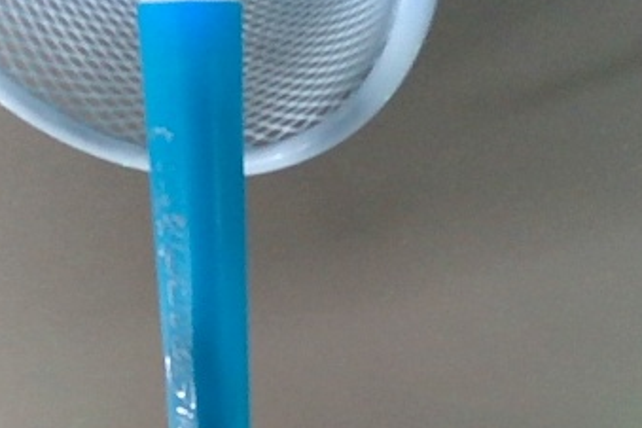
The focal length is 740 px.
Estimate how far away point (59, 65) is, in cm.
14.0
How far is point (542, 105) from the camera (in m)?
0.233
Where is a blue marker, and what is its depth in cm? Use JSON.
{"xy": [188, 2], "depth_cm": 9.5}
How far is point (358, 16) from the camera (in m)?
0.139
